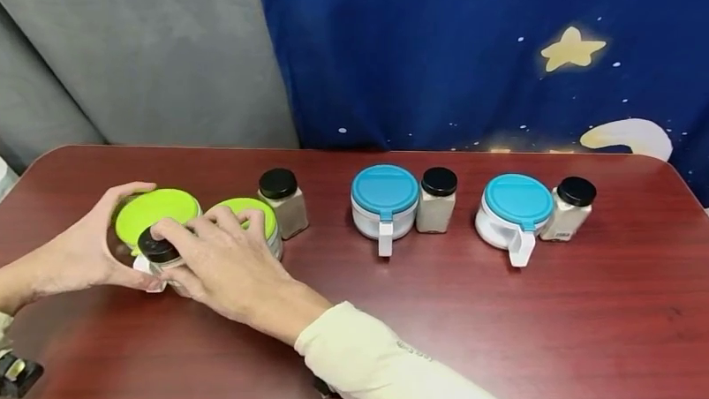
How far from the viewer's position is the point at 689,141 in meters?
0.594

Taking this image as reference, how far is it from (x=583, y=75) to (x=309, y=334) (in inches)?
19.34

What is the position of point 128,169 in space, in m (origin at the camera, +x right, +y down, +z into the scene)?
(-0.337, -0.053, 0.660)

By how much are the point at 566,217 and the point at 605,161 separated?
21.9 centimetres

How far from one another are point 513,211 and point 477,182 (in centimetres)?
12.0

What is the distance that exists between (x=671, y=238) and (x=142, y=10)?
74.9 centimetres

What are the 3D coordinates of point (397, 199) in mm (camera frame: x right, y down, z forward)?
(52, -1, 505)

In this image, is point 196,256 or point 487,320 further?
point 487,320

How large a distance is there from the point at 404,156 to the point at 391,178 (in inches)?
5.65

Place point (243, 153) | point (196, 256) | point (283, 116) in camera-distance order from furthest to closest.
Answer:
point (243, 153) > point (283, 116) > point (196, 256)

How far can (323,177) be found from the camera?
636mm

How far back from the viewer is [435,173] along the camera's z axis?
494 millimetres

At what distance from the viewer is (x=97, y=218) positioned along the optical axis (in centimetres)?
46.2

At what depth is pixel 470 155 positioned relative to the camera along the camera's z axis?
0.654 m

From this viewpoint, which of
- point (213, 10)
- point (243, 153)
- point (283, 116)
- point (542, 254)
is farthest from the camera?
point (243, 153)

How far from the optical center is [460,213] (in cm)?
58.4

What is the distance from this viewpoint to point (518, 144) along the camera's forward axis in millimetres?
653

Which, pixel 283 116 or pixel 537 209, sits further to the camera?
pixel 283 116

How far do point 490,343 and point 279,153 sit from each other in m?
0.428

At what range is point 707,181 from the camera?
23.72 inches

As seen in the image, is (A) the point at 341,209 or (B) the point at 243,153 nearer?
(A) the point at 341,209

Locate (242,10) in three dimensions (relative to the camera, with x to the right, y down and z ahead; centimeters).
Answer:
(-12.9, -24.1, 47.0)

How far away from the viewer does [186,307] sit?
49.9cm
